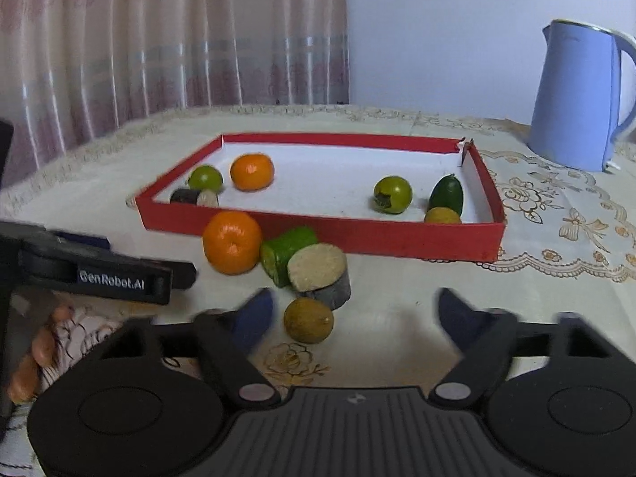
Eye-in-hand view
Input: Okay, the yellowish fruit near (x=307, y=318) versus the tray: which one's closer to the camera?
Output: The yellowish fruit is nearer the lens.
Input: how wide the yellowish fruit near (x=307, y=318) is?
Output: 1.0 inches wide.
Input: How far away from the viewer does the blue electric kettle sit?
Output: I'd say 16.1 inches.
